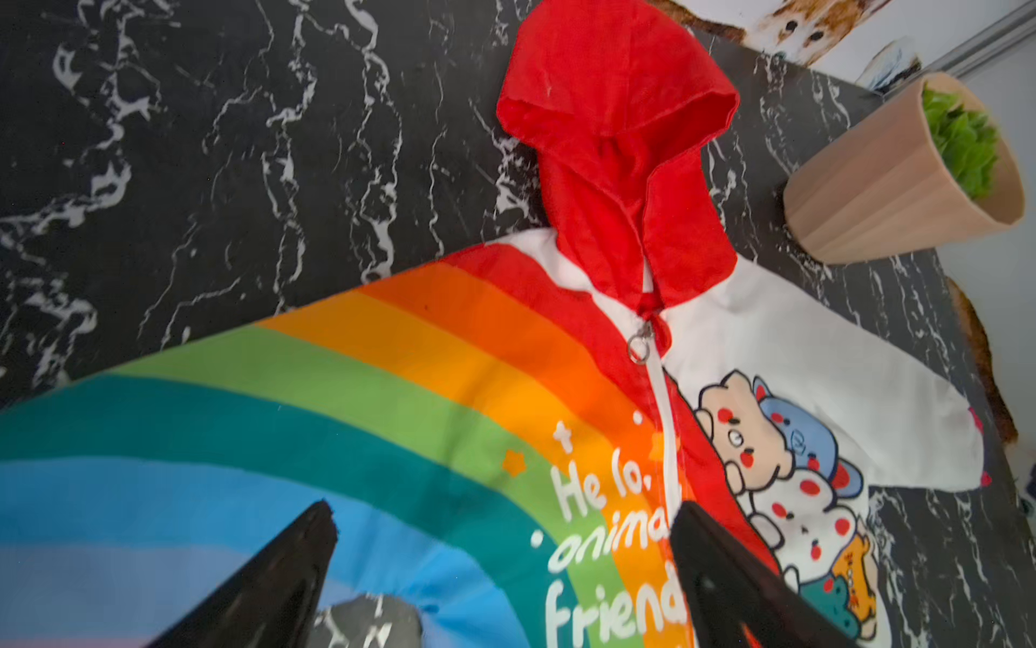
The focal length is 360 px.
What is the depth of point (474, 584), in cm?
20.2
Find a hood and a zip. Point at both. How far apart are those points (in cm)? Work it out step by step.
Hood: pixel (617, 98), depth: about 30.1 cm
Zip: pixel (642, 347), depth: about 28.1 cm
Gap across the image: about 19.3 cm
Depth gap = 30.1 - 28.1 = 2.0 cm
Total distance = sqrt(gap across the image^2 + depth gap^2) = sqrt(19.3^2 + 2.0^2) = 19.4 cm
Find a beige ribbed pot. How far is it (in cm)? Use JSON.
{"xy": [876, 201], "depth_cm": 31.1}
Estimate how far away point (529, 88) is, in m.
0.270
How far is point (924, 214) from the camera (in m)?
0.291
